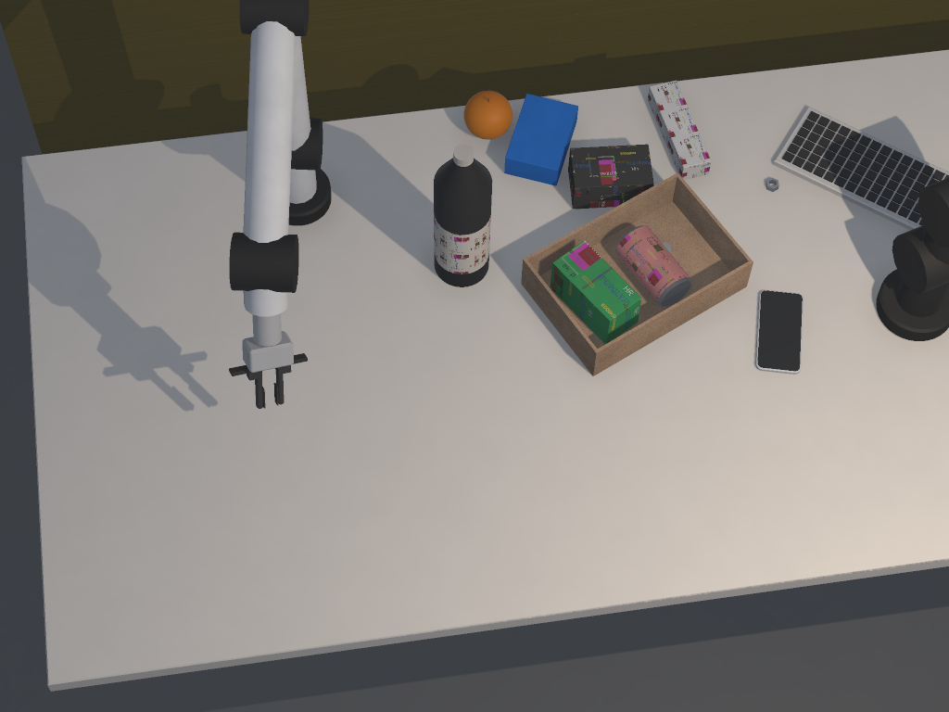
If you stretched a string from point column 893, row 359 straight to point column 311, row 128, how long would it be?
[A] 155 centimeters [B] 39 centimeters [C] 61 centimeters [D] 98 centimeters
[D]

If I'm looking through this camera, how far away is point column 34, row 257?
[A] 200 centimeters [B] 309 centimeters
[B]

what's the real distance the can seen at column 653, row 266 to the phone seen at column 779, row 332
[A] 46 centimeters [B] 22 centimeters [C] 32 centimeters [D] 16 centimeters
[B]

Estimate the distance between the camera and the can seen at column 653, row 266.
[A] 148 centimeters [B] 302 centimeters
[B]

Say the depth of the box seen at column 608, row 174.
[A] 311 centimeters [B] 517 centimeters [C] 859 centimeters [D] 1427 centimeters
[A]

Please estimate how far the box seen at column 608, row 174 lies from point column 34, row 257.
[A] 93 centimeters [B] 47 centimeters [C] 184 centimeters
[A]

